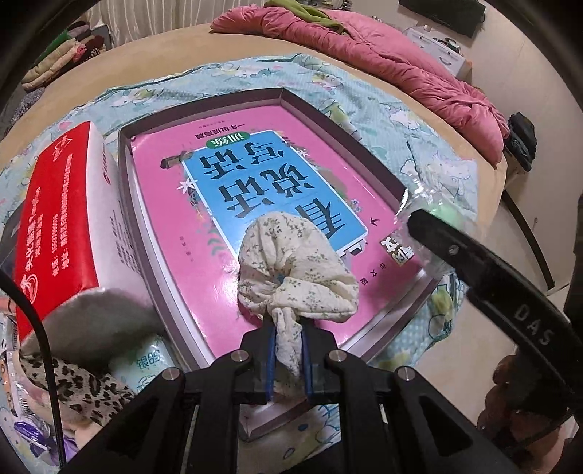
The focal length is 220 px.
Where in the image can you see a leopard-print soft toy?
(69, 383)

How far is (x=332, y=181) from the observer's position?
0.216 meters

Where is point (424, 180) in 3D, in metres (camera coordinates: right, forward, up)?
(0.182, 0.250, 0.101)

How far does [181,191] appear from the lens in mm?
176

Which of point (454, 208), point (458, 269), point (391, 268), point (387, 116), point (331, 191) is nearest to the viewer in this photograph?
point (458, 269)

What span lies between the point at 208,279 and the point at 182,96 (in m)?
0.323

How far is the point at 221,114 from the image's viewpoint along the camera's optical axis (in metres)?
0.236

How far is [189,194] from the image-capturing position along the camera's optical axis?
17.7 cm

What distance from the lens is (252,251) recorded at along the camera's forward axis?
4.98 inches

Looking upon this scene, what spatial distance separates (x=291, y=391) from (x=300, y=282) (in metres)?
0.056

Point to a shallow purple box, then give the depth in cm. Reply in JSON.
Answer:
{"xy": [207, 103], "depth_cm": 21.8}

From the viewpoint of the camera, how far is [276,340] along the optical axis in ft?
0.315

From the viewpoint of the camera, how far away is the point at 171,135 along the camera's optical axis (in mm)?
203

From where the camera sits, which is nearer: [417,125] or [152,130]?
[152,130]

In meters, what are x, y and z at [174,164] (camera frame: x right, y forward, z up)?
(-0.114, 0.189, 0.090)

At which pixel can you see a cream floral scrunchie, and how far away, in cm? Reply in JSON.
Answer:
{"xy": [291, 270], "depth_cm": 11.7}

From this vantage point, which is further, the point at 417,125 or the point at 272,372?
the point at 417,125

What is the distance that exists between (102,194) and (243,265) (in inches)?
3.98

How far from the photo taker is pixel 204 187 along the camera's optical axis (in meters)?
0.182

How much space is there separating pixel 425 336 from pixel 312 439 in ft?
0.433
